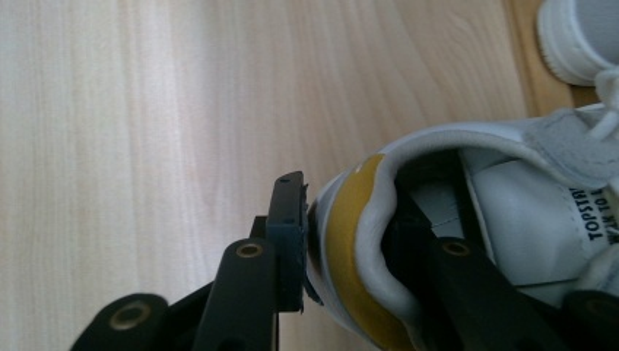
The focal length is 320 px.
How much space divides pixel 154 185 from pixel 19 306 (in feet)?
0.28

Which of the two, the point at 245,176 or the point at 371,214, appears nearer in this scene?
the point at 371,214

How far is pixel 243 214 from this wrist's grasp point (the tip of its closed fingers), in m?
0.07

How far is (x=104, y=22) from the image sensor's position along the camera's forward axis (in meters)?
0.17

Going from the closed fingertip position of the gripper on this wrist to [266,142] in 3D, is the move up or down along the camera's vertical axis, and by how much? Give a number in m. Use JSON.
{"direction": "up", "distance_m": 0.024}

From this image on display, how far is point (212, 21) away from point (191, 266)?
0.14 meters

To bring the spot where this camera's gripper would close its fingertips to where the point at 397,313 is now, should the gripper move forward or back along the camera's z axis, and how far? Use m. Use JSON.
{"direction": "back", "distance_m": 0.044}

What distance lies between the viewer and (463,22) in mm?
190

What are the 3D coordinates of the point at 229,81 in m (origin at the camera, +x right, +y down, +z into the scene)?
(-0.044, -0.052, 0.175)

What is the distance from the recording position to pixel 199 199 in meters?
0.17

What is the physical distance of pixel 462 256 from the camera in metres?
0.07

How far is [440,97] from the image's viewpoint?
0.602ft

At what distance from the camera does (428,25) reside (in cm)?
18.8

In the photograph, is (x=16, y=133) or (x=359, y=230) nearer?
(x=359, y=230)

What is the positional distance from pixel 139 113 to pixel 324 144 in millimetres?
101

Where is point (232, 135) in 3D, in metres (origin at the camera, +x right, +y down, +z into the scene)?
(-0.041, -0.022, 0.172)

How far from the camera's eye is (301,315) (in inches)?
6.51

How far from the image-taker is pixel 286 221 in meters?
0.08

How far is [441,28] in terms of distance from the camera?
0.619ft

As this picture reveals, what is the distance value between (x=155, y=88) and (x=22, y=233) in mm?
98

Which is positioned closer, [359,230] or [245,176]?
[359,230]

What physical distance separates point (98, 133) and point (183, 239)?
0.07 m

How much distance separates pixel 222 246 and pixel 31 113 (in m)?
0.12

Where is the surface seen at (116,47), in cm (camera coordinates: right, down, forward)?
(-10.6, -7.0, 17.2)

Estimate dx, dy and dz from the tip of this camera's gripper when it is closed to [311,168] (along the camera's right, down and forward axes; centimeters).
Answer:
(-0.7, -1.0, 6.1)
